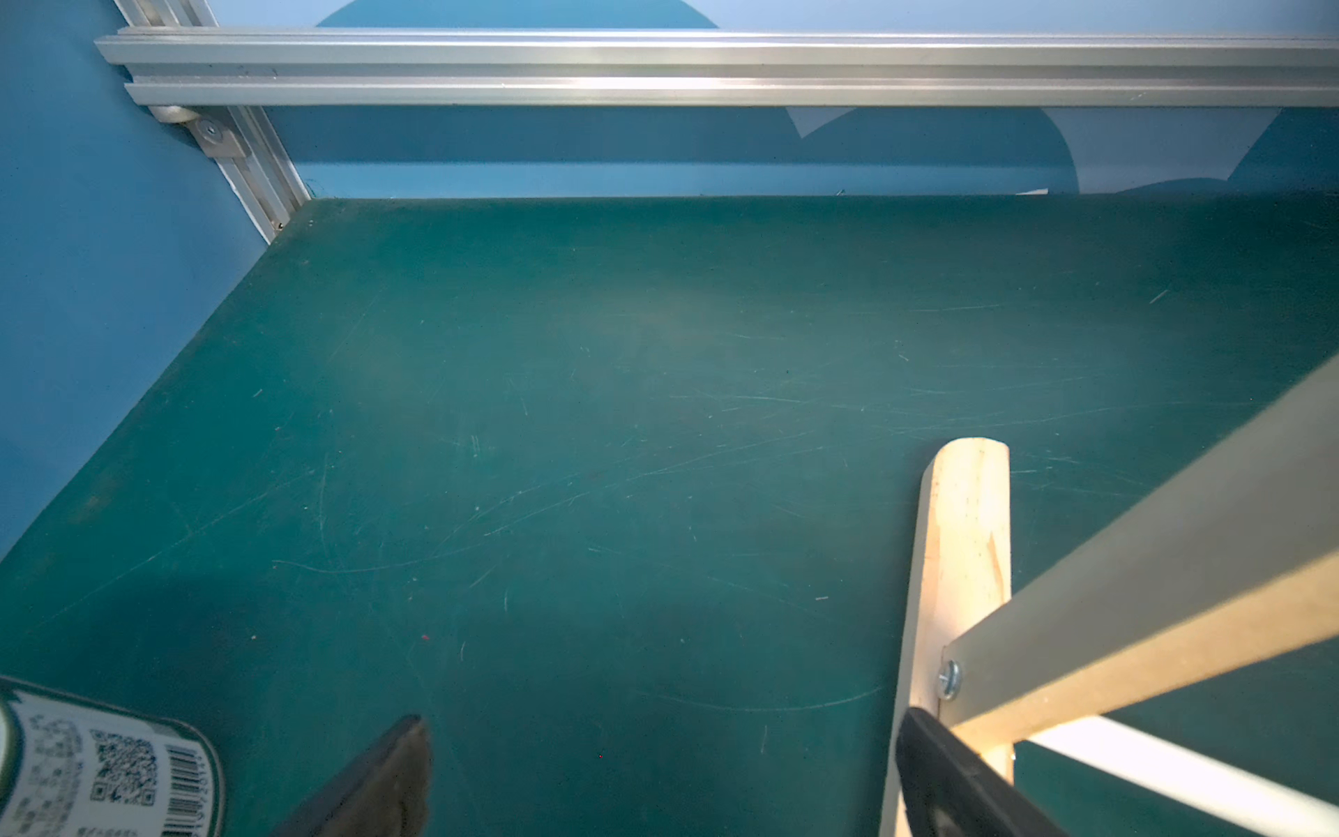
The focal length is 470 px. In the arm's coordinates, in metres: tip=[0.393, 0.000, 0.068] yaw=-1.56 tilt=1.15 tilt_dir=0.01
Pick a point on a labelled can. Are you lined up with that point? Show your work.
Labelled can: at (110, 767)
Spot straight below the gripper: (660, 757)
Error right in the image ~ -0.141 m
Error up in the image ~ -0.005 m
Image right, in the arm's axes = (cos(yaw), sin(yaw)) = (cos(-1.56), sin(-1.56)) = (0.011, -1.000)
Image up, in the arm's axes = (-sin(yaw), cos(yaw)) = (1.000, 0.011)
Move = error right * image right + error up * image up = -0.141 * (0.011, -1.000) + (-0.005) * (1.000, 0.011) = (-0.007, 0.141) m
Goal = tip + move = (0.393, 0.000) + (-0.007, 0.141) = (0.386, 0.141) m
Length of the move = sqrt((-0.007)**2 + 0.141**2) = 0.141 m
Lined up (within 0.02 m)? 0.141 >= 0.02, so no
